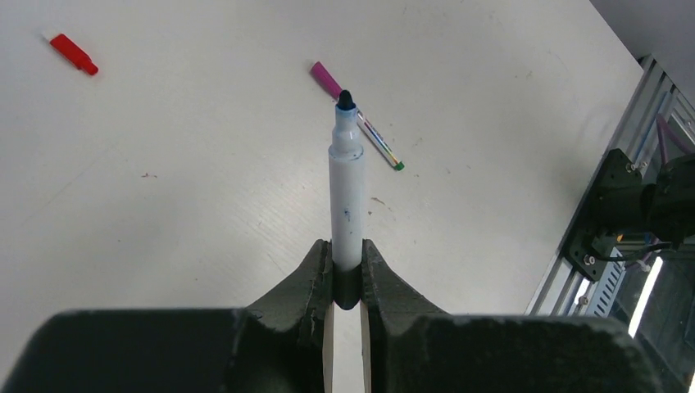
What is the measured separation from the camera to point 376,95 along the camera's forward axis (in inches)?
15.14

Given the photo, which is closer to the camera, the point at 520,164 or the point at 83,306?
the point at 83,306

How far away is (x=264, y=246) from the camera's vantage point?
32.5 centimetres

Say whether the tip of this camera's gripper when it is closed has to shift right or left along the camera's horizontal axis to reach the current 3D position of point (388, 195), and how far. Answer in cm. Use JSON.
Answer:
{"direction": "right", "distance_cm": 4.0}

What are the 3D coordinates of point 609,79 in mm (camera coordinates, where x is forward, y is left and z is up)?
(533, -391, 183)

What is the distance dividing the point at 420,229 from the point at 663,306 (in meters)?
0.43

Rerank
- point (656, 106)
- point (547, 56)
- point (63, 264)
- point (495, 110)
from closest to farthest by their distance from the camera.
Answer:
point (63, 264) → point (495, 110) → point (547, 56) → point (656, 106)

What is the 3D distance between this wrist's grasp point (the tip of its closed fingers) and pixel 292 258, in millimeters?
194

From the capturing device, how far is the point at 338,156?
9.4cm

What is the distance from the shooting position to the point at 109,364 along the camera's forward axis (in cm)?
3.1

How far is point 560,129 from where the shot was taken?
1.584 ft

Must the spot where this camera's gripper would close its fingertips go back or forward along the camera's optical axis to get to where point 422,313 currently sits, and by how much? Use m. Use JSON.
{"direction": "back", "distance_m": 0.076}

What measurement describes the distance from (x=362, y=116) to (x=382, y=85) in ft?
0.16

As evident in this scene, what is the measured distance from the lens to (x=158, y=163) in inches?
11.84

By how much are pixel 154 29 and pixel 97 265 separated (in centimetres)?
20.7

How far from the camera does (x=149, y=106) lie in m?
0.30

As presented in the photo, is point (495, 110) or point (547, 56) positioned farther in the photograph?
point (547, 56)

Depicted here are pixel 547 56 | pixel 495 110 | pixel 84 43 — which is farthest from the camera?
pixel 547 56

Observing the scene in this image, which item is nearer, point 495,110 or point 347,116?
point 347,116

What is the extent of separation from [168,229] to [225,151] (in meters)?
0.08

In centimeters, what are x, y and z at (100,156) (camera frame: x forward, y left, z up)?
(28.6, 20.4, 3.5)

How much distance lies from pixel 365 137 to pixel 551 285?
0.30 m

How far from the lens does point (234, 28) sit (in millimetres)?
337

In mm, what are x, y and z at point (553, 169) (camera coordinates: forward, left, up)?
(470, -268, 41)

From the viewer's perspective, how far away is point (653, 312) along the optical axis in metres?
0.51

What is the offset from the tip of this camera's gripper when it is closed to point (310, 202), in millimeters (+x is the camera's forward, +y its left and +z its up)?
(195, 39, 16)

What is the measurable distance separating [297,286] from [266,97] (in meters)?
0.28
